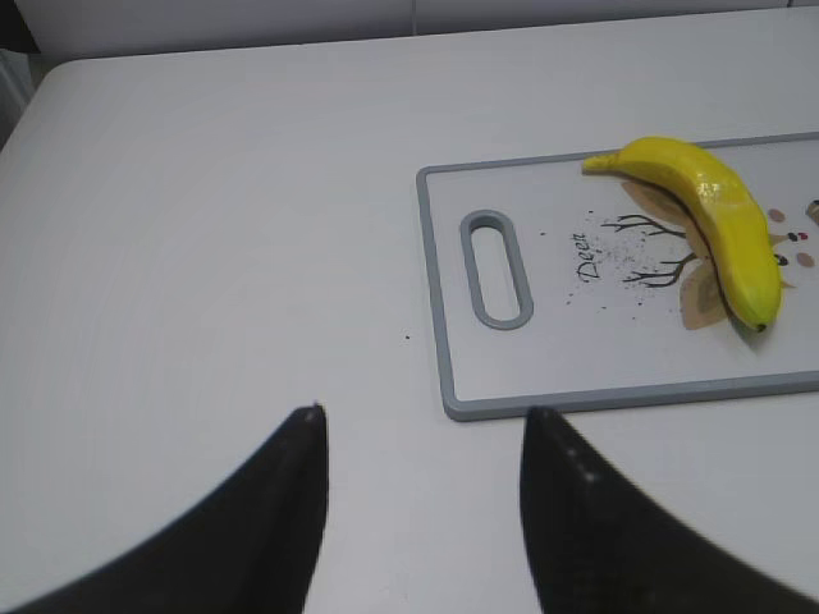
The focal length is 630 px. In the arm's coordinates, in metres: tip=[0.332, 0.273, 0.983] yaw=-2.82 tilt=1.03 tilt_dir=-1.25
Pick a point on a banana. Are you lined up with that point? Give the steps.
Banana: at (709, 188)
Where the gripper would land if lowered vertically: below the picture
Error right in the picture ~ 0.202 m
Error up in the picture ~ 0.278 m
Picture right, in the arm's axes = (cos(yaw), sin(yaw)) = (cos(-2.82), sin(-2.82)) = (-0.949, -0.316)
Picture up, in the arm's axes = (-sin(yaw), cos(yaw)) = (0.316, -0.949)
Move = error right * picture right + error up * picture up = 0.202 * (-0.949, -0.316) + 0.278 * (0.316, -0.949) = (-0.104, -0.328) m
New position = tip + move = (0.332, 0.273) + (-0.104, -0.328) = (0.228, -0.055) m
Length of the move = sqrt((-0.104)**2 + (-0.328)**2) = 0.344 m
Lined up (within 0.02 m)? 0.344 >= 0.02, so no
